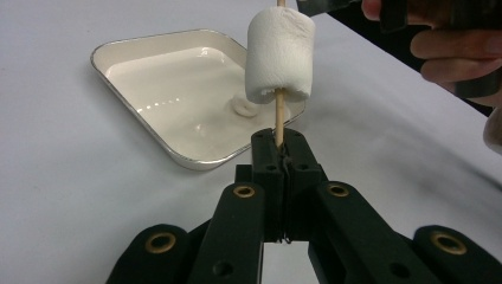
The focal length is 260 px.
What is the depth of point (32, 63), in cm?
20.5
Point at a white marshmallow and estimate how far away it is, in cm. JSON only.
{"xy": [280, 55], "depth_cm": 11.2}
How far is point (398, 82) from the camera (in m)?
0.403
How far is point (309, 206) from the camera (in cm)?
8.0
